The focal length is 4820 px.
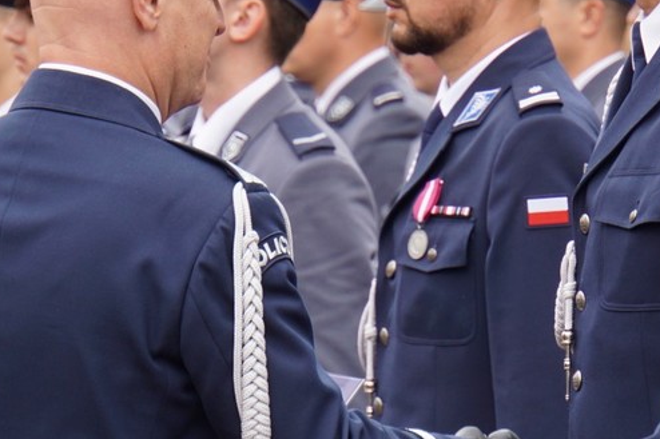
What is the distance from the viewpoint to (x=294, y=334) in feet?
25.2

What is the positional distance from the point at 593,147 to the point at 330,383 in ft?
9.94

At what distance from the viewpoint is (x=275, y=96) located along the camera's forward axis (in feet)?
42.5

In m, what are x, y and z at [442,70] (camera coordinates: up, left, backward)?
(0.37, -0.28, -11.99)

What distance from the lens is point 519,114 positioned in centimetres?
1122

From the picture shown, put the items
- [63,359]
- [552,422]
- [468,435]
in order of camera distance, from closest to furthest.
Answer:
[63,359], [468,435], [552,422]

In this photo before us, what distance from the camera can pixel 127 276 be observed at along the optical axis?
7.48m

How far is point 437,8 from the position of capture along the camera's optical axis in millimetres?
11789

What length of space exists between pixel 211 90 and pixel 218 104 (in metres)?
0.10

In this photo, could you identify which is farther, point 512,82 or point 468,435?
point 512,82

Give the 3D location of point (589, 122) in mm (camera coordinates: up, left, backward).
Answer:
(227, -605, -11222)

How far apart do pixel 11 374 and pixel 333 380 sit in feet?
2.70

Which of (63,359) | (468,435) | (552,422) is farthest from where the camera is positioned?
(552,422)

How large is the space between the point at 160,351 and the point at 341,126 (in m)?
10.4

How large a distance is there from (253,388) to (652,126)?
2.71 m

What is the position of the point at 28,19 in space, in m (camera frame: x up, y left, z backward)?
(0.58, 0.88, -14.11)

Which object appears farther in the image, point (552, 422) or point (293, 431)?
point (552, 422)

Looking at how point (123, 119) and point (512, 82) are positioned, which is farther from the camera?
point (512, 82)

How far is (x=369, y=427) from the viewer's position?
318 inches

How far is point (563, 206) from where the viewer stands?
10919 millimetres

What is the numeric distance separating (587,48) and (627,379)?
7518 mm

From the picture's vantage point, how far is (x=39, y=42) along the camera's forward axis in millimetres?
8006

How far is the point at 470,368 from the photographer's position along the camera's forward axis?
1113 cm
